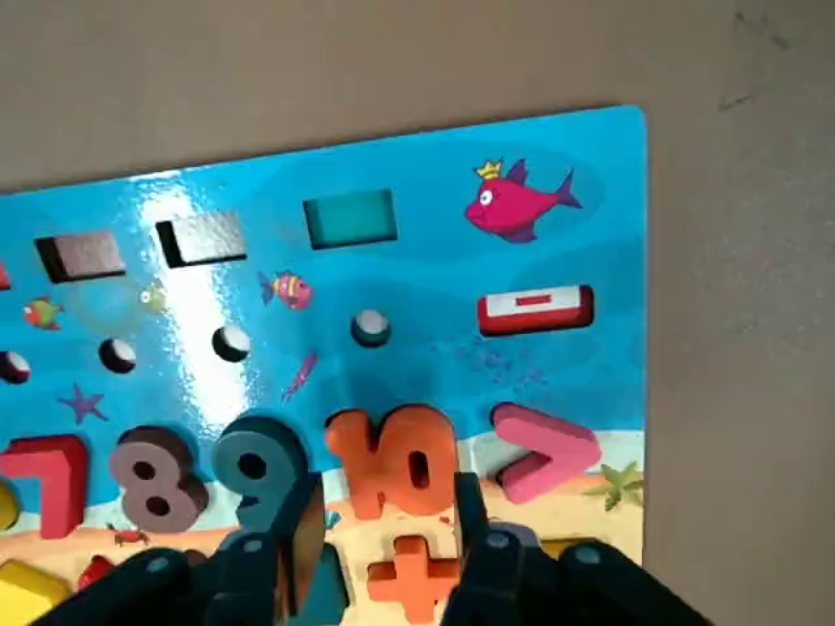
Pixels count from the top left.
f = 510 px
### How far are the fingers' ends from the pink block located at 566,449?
6 cm.

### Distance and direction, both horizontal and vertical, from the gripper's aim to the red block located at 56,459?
12 cm to the left / 0 cm up.

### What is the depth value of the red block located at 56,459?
17 cm.

